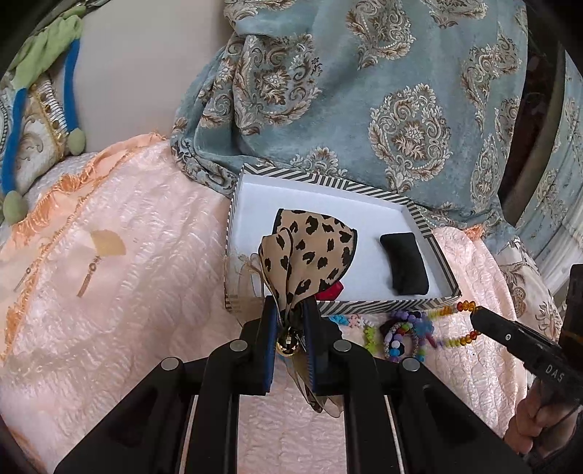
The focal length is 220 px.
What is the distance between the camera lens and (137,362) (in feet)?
0.400

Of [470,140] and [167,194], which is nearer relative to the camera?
[167,194]

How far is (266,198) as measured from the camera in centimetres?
34.2

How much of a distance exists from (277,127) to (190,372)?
415mm

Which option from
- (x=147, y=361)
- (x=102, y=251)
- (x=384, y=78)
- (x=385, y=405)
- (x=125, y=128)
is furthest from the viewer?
(x=125, y=128)

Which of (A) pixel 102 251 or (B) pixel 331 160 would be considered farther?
(B) pixel 331 160

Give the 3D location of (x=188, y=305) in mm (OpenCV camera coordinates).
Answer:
(-96, 56, 187)

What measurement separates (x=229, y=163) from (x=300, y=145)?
137mm

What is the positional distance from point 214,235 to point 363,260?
0.204m

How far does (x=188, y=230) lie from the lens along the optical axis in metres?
0.241

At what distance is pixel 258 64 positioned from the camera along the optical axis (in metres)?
0.293

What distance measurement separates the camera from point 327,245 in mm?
119

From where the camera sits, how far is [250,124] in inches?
13.65

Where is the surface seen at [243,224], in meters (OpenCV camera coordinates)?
(-0.065, -0.028, 0.296)

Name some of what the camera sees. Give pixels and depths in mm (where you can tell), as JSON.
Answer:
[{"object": "blue patterned curtain", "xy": [364, 91], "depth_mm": 348}, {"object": "bead bracelet", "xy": [457, 321]}, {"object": "striped tray", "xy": [418, 218], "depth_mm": 377}, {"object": "gold fan earring", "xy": [98, 255]}, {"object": "peach bedspread", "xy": [127, 310]}, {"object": "leopard-print bow scrunchie", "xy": [310, 255], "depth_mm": 116}]

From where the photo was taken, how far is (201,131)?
1.105 ft

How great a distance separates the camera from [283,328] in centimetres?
11.0

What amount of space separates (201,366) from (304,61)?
1.576 feet
